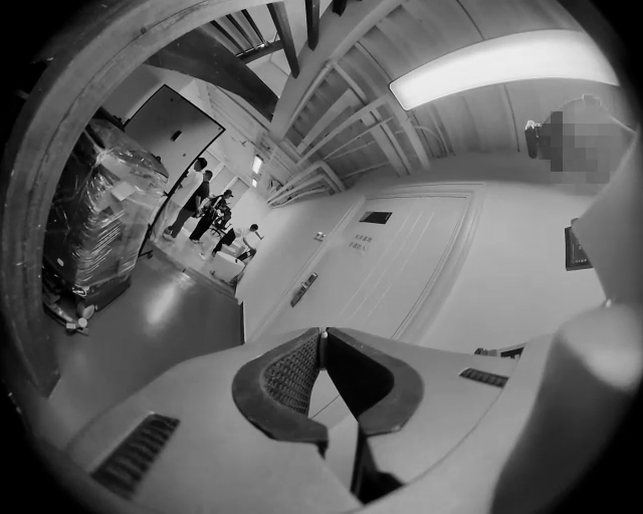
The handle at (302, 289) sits 1.2 metres from the camera.
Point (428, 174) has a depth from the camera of 1.0 metres.
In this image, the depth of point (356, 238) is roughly 1.2 metres.
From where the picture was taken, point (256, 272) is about 2.6 metres away.
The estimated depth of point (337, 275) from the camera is 1.1 metres.
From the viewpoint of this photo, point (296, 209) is 3.3 metres away.
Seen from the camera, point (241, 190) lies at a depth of 4.3 metres.
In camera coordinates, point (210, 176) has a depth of 2.6 metres.
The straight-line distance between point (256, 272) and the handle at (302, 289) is 1.7 metres.
